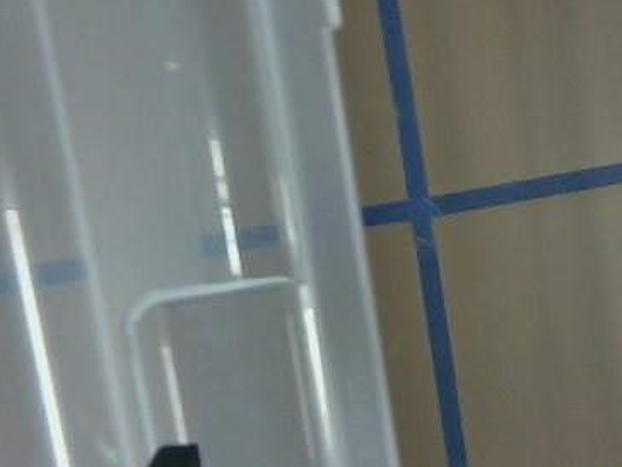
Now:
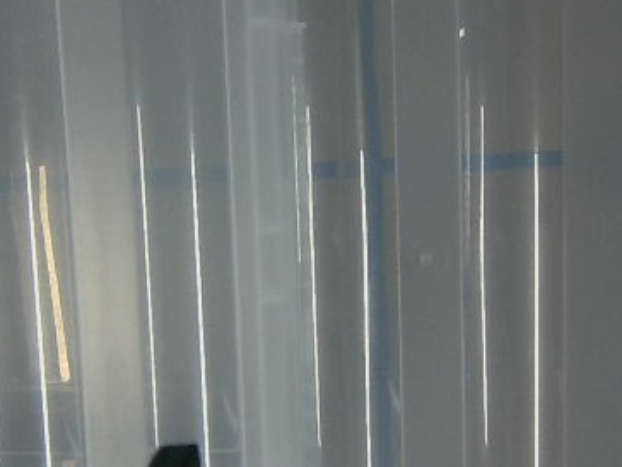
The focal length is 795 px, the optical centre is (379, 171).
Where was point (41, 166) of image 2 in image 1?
out of view
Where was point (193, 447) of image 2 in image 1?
on the gripper
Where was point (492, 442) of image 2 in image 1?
out of view
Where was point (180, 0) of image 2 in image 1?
out of view
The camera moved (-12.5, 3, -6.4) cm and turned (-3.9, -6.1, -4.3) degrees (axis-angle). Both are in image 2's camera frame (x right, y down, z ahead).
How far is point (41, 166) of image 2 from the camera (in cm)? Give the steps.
Same point in image 1: out of view, so can't triangulate
Depth by eye: about 46.8 cm
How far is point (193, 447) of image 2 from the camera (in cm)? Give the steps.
Same point in image 1: it moves with the camera, so can't triangulate
Depth by eye: about 48.7 cm
